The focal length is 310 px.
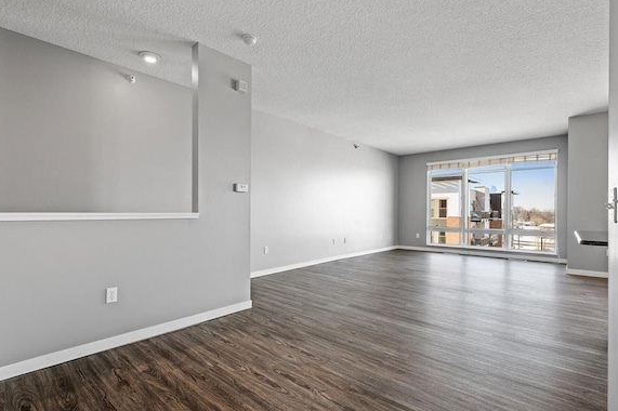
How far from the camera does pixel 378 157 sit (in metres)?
8.16

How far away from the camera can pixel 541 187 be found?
22.5ft

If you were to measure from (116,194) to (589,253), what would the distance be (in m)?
7.09

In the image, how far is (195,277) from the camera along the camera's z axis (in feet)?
9.56

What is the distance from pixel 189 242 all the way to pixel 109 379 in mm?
1223

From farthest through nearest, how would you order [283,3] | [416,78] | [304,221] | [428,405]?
1. [304,221]
2. [416,78]
3. [283,3]
4. [428,405]

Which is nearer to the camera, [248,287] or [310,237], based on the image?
[248,287]

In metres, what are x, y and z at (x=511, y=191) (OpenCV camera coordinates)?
(4.66, -0.31, 7.21)

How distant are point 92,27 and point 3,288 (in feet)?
7.18

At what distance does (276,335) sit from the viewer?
261 cm

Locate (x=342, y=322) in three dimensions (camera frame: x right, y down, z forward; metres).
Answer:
(0.32, 1.11, 2.92)

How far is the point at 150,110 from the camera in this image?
360 cm

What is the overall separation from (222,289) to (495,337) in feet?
8.20

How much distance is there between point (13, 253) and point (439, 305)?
3.77m

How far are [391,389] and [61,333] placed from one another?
2299 millimetres

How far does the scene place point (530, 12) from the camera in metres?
2.47

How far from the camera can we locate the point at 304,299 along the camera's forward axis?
3698 millimetres

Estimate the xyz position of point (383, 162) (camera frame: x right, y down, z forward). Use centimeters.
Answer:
(201, -115, 838)

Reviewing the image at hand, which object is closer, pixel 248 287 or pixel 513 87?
pixel 248 287

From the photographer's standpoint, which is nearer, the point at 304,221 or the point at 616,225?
the point at 616,225

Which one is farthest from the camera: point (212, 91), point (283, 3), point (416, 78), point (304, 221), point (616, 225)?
point (304, 221)

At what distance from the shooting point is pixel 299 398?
174 cm

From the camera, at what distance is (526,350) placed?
234cm
